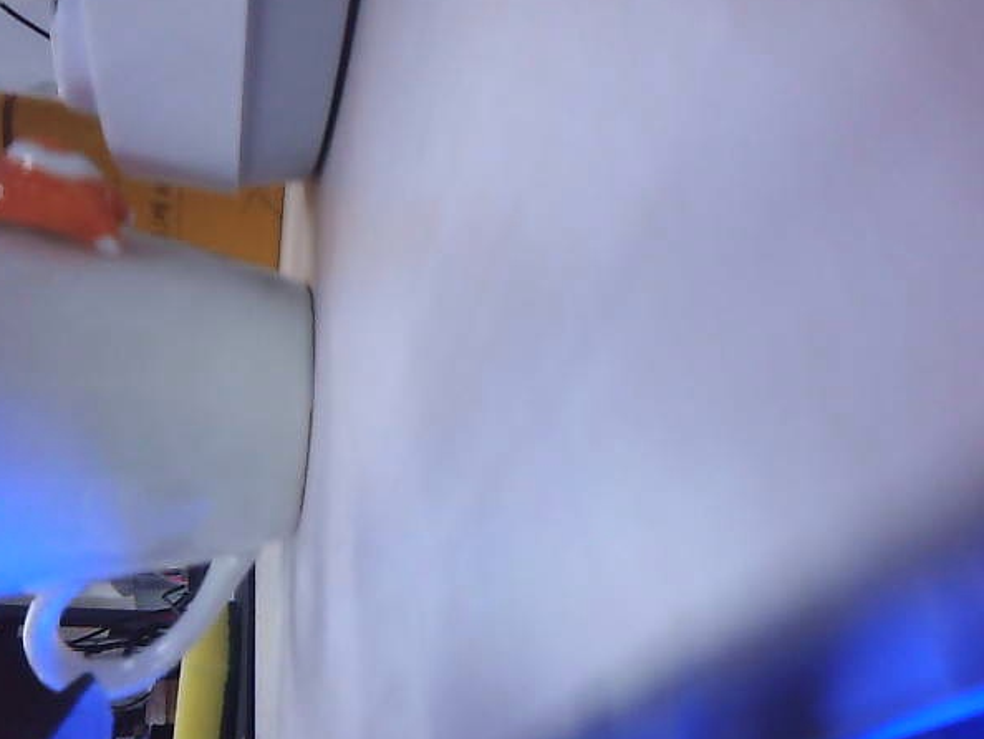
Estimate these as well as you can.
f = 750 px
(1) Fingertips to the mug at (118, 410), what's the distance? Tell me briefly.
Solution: The mug at (118, 410) lies roughly 0.106 metres from the fingertips.
